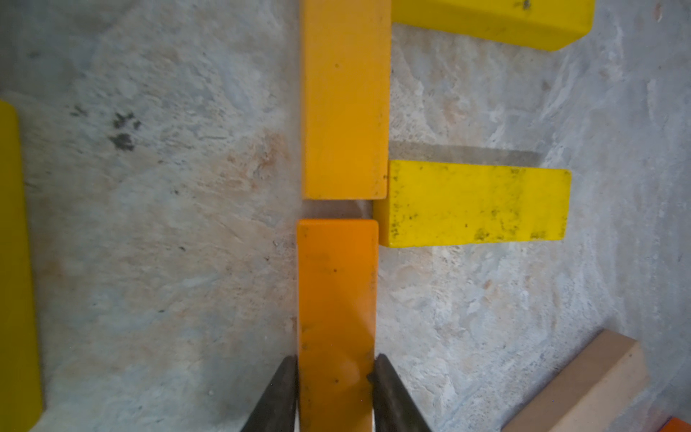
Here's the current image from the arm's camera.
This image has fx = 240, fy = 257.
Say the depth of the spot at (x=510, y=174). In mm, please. It's roughly 97 millimetres from the lens.
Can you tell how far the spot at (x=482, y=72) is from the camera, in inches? 4.1 inches, roughly.
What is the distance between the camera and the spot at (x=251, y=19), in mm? The camera is 79 millimetres from the spot at (x=251, y=19).
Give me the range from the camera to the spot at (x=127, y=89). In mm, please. The spot at (x=127, y=89) sits about 73 millimetres away.
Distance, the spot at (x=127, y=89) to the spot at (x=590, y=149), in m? approx 0.200 metres
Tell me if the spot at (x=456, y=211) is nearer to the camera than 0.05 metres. No.
